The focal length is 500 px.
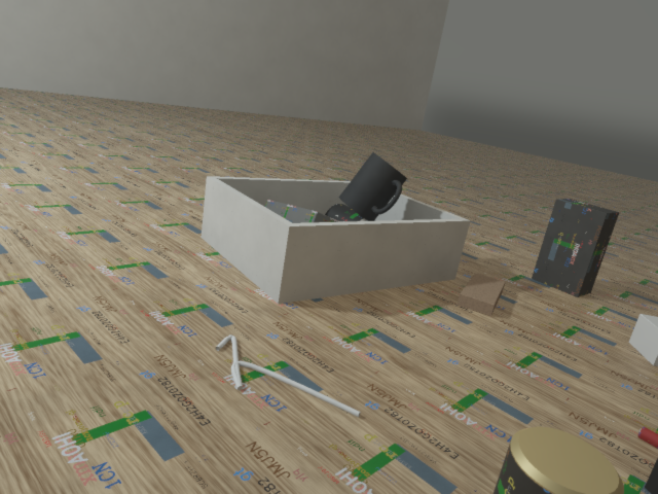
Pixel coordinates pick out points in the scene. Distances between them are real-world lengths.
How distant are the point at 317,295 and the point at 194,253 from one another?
246mm

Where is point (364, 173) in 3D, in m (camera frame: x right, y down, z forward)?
(0.067, -0.139, 0.936)

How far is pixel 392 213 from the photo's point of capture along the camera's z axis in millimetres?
1082

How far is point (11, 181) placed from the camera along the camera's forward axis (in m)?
1.102

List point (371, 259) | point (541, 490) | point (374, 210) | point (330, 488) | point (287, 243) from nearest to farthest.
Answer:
point (541, 490)
point (330, 488)
point (287, 243)
point (371, 259)
point (374, 210)

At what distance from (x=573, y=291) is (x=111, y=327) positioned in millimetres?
847

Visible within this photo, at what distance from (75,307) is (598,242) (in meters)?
0.907

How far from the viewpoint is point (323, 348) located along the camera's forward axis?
63.0cm

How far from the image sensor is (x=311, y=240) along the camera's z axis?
0.727 m

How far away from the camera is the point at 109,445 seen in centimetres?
41.8

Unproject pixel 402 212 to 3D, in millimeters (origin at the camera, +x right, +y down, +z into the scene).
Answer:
(157, -73, 1057)

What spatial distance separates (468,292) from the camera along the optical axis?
846 millimetres

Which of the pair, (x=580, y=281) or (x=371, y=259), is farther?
(x=580, y=281)

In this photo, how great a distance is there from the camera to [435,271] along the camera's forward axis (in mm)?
924

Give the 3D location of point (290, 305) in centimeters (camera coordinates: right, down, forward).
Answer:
(-5.7, 8.6, 73.5)

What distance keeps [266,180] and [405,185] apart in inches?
41.00

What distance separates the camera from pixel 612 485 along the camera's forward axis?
0.290m

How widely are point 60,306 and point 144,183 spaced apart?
2.344 ft

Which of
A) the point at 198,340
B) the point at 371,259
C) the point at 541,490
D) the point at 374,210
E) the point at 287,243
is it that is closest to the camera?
the point at 541,490

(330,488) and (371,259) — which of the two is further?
(371,259)

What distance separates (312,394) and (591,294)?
745mm

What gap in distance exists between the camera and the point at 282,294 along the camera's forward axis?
0.731 meters

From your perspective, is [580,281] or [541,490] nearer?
[541,490]
